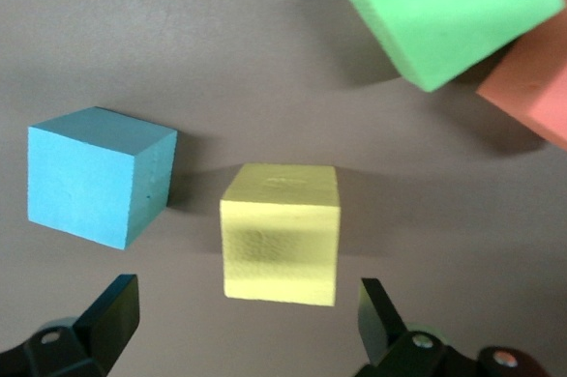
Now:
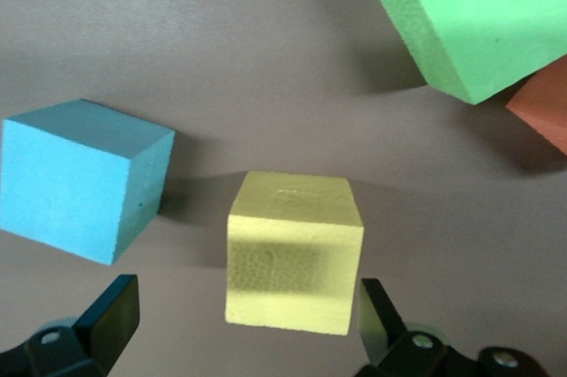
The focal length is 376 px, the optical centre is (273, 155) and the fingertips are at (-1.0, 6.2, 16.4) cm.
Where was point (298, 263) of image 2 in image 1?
[284, 241]
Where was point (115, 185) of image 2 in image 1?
[123, 179]
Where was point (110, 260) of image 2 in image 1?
[123, 245]
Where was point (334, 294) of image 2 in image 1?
[318, 268]
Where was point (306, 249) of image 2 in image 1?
[290, 229]
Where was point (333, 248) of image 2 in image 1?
[314, 227]
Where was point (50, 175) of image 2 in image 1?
[69, 173]
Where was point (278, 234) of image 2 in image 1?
[265, 216]
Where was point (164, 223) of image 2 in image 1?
[173, 214]
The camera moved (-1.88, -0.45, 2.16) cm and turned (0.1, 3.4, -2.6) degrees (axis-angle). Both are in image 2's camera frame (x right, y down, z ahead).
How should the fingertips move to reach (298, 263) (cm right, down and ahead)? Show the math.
Same point in image 1: (284, 241)
Lens distortion: small
With the camera's turn undone = (284, 241) rotated by (-0.1, -3.4, 2.6) degrees = (258, 242)
Parallax in x = 258 − 298 = -40 px
Pixels from centre = 258 − 273 = -15 px
Depth = (focal length × move right − pixels from centre × move ahead) ÷ parallax = (376 × (-1.88) − (-15) × 2.16) ÷ (-40) = (-706.88 − (-32.4)) ÷ (-40) = -674.48 ÷ (-40) = 16.9 cm
Right of the camera = (x − centre x) × depth ÷ focal length = (298 − 273) × 16.9 ÷ 376 = 1.1 cm
Down from the camera = (y − centre y) × depth ÷ focal length = (263 − 155) × 16.9 ÷ 376 = 4.9 cm
Offset = (right, down, depth) − fingertips = (1.1, 4.9, 16.9) − (-1.0, 6.2, 16.4) = (2.1, -1.3, 0.5) cm
Is that point where the fingertips would close? maybe
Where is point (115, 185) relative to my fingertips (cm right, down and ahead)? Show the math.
Same point in image 1: (123, 179)
Lens distortion: small
With the camera's turn undone = (123, 179) rotated by (-0.1, -3.4, 2.6) degrees = (95, 173)
Parallax in x = 95 − 115 = -20 px
Pixels from centre = 95 − 273 = -178 px
Depth = (focal length × move right − pixels from centre × move ahead) ÷ parallax = (376 × (-1.88) − (-178) × 2.16) ÷ (-20) = (-706.88 − (-384.48)) ÷ (-20) = -322.4 ÷ (-20) = 16.1 cm
Right of the camera = (x − centre x) × depth ÷ focal length = (115 − 273) × 16.1 ÷ 376 = -6.8 cm
Down from the camera = (y − centre y) × depth ÷ focal length = (185 − 155) × 16.1 ÷ 376 = 1.3 cm
Offset = (right, down, depth) − fingertips = (-6.8, 1.3, 16.1) − (-1.0, 6.2, 16.4) = (-5.8, -4.9, -0.3) cm
Is that point where the fingertips would close? no
